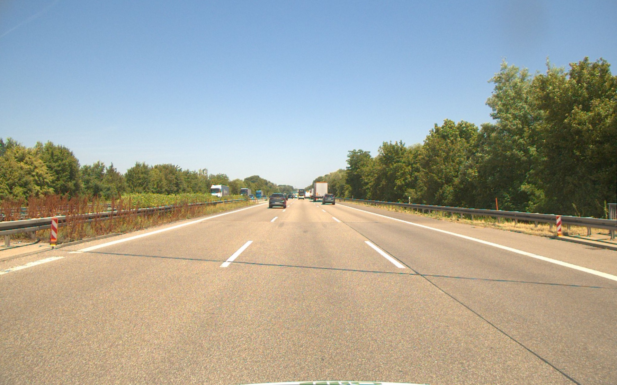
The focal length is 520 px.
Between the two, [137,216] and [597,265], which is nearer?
[597,265]

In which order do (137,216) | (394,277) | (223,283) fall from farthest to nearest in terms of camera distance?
(137,216), (394,277), (223,283)

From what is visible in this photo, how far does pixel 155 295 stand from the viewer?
7.45m

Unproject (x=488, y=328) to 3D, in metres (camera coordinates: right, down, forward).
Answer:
(1.96, 1.49, 5.81)

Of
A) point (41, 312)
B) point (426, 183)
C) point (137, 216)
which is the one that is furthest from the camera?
point (426, 183)

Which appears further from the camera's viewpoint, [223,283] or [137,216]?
[137,216]

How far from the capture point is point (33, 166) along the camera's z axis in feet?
201

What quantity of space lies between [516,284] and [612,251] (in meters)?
6.81

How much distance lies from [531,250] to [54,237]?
13.3 meters

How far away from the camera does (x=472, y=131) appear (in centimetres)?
5317

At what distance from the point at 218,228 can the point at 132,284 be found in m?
13.5

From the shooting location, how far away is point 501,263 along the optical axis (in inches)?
446

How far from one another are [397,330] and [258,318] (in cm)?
167

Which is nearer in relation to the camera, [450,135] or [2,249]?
[2,249]

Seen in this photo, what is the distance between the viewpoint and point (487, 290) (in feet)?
27.1

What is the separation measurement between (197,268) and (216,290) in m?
2.42

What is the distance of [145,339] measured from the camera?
531 cm

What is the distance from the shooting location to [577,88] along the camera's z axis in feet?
77.0

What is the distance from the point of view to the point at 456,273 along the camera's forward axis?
988cm

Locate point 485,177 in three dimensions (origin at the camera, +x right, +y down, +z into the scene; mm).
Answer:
(12950, -885, 39195)

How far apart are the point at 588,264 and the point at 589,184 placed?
550 inches

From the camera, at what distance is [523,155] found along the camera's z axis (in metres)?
31.7

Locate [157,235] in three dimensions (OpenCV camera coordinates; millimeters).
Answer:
(-5395, 1515, 17920)
